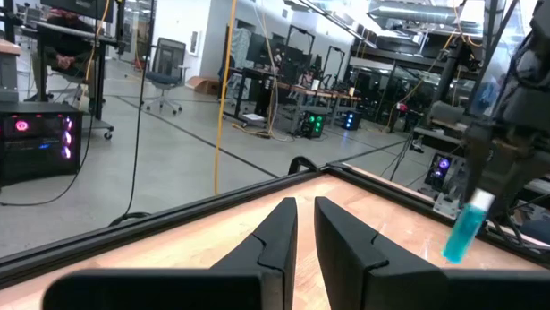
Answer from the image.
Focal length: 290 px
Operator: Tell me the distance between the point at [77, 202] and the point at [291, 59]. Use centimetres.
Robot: approximately 362.1 centimetres
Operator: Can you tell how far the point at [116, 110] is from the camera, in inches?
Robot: approximately 152.5 inches
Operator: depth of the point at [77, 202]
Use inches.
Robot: approximately 71.2 inches
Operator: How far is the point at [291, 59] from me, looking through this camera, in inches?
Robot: approximately 180.0 inches
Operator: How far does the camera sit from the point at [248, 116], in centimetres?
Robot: approximately 478.3 centimetres
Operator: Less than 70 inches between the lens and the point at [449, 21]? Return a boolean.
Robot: false
